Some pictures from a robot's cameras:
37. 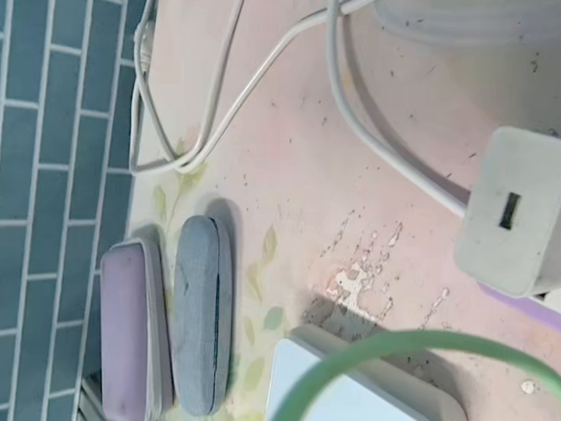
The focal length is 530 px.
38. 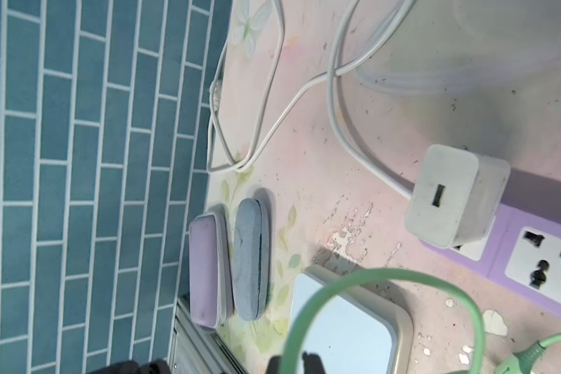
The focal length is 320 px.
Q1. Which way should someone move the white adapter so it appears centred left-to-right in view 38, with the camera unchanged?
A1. Left.

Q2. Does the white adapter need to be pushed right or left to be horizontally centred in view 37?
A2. Left.

